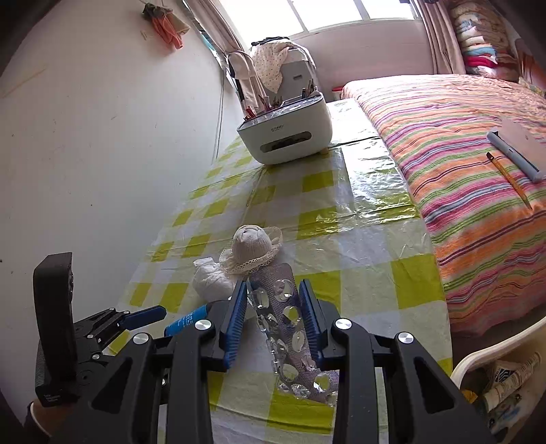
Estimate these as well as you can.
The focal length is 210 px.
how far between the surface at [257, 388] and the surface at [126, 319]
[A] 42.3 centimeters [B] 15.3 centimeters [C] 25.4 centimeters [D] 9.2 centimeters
B
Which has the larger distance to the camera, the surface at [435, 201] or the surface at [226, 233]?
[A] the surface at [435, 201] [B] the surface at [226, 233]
B
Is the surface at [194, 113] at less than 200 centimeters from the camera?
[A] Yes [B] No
A
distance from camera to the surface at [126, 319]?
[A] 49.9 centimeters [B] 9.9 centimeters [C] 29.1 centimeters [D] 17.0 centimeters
D
